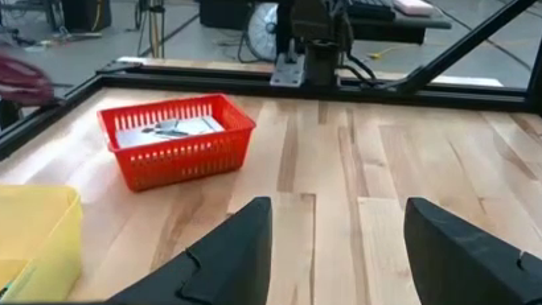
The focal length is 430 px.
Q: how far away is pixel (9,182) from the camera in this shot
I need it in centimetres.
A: roughly 46.3 centimetres
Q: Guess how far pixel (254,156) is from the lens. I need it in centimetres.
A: roughly 52.8 centimetres
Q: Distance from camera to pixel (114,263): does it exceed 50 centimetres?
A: no
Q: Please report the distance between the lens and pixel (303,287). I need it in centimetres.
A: roughly 34.1 centimetres
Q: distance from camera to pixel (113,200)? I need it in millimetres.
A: roughly 443 millimetres
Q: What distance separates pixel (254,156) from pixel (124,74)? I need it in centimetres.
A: roughly 32.8 centimetres
